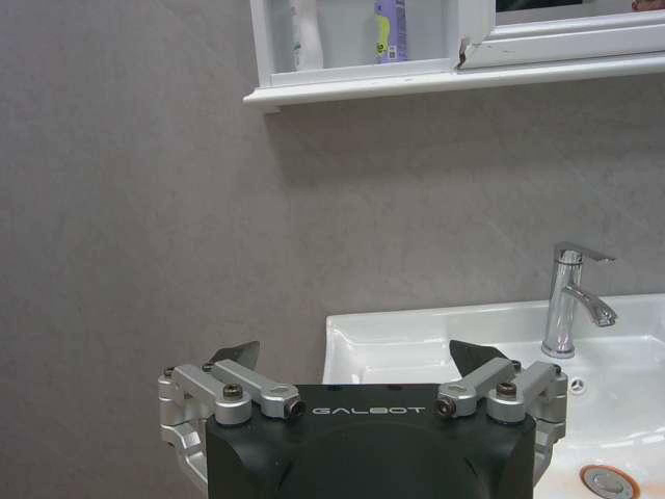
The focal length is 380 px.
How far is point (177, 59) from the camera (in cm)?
59.1
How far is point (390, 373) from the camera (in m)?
0.62
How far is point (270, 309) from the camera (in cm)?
69.8
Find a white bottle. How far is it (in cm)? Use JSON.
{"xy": [308, 52], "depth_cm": 53.2}
